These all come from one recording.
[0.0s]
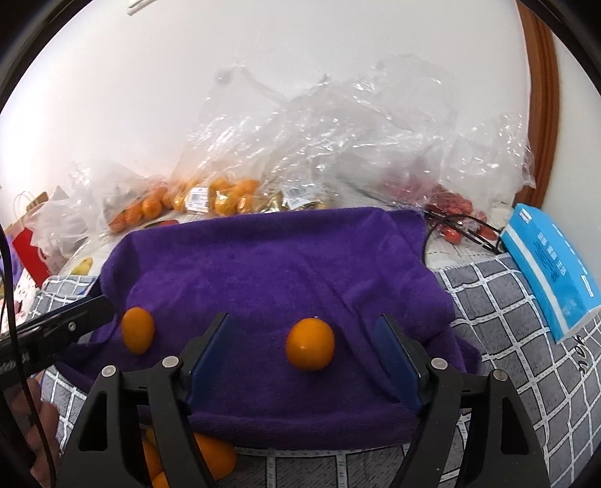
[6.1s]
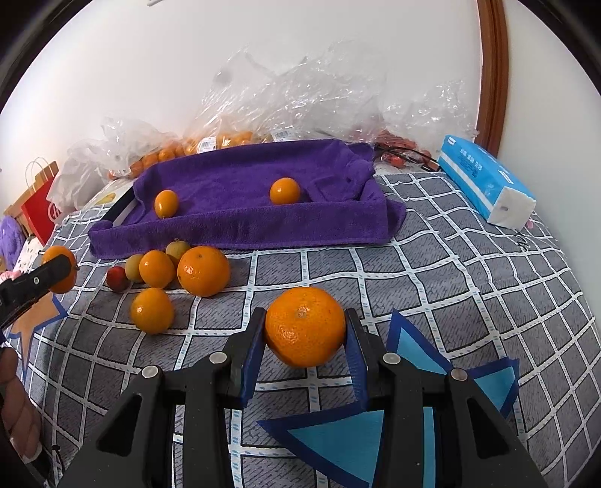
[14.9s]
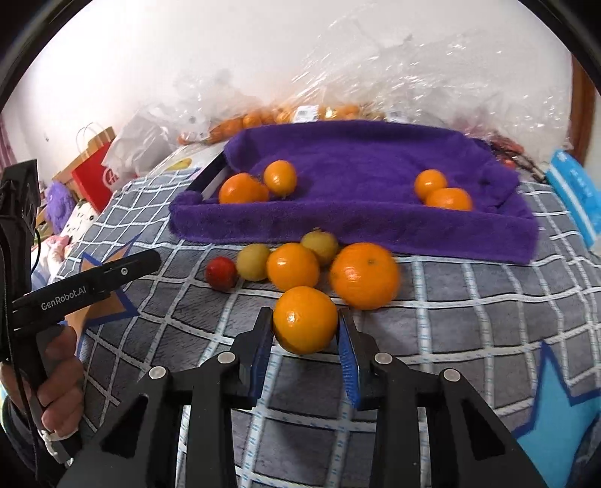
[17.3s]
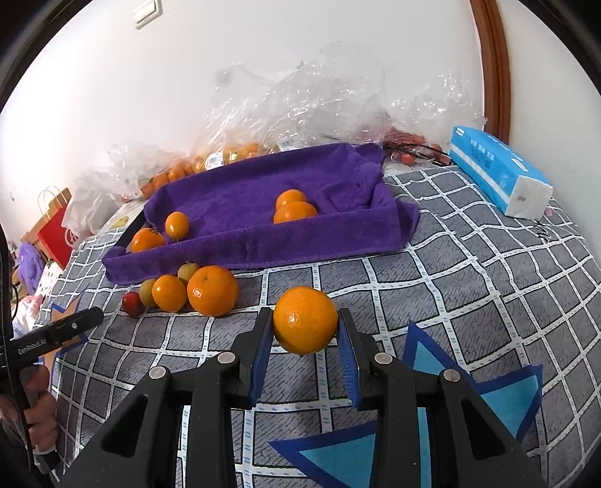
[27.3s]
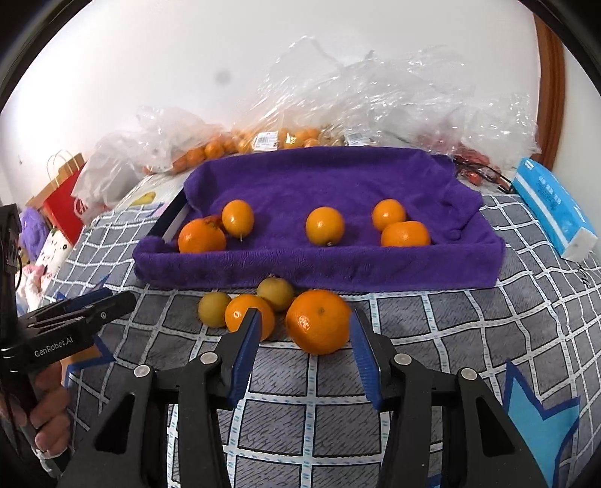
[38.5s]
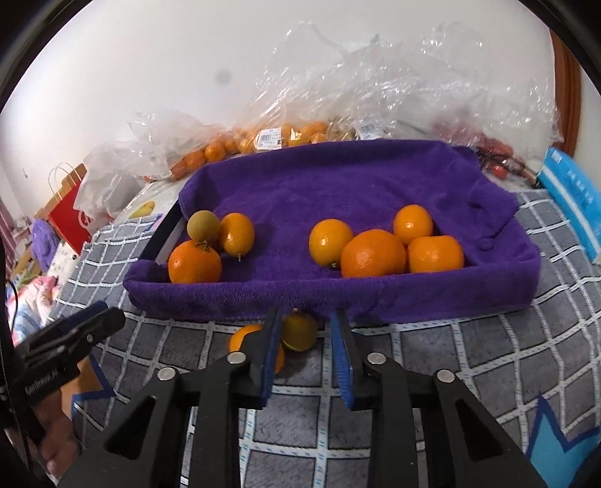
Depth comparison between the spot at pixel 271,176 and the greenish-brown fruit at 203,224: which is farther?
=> the spot at pixel 271,176
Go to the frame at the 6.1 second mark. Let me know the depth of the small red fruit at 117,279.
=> 6.3 inches
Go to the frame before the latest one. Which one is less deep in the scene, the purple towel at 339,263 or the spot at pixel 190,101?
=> the purple towel at 339,263
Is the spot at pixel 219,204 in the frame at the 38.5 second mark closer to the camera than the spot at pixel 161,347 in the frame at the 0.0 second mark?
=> no
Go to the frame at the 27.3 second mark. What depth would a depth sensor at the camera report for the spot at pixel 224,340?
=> 3.4 inches
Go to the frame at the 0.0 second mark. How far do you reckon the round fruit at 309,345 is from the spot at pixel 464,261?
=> 7.8 inches
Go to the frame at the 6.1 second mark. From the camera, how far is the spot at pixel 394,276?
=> 6.7 inches
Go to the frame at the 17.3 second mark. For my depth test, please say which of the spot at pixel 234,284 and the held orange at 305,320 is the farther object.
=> the spot at pixel 234,284
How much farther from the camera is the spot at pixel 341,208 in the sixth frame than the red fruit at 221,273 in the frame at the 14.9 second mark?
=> 2.5 inches
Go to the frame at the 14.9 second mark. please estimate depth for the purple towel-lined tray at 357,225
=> 6.1 inches
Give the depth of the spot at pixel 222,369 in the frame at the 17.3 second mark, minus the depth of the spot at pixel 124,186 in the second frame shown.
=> -11.4 inches
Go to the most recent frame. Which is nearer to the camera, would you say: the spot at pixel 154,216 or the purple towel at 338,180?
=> the purple towel at 338,180
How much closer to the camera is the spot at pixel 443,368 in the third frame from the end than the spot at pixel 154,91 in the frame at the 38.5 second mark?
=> 9.6 inches
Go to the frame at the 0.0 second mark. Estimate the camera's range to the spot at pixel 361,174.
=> 9.8 inches
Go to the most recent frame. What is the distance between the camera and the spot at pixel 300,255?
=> 7.2 inches
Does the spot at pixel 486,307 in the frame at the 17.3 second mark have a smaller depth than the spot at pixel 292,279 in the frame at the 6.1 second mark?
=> yes
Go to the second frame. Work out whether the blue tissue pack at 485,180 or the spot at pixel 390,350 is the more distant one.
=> the blue tissue pack at 485,180
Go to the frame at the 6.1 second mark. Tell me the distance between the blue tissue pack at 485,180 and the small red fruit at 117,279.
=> 16.0 inches
